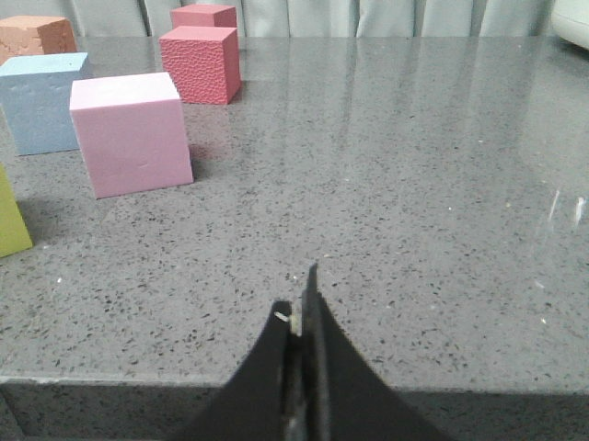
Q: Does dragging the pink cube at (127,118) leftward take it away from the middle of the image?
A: yes
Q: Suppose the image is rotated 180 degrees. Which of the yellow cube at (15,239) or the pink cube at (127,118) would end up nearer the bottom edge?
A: the pink cube
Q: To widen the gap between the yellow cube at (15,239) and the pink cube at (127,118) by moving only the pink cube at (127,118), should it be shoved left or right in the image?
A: right
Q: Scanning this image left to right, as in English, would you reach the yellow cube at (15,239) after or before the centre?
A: before
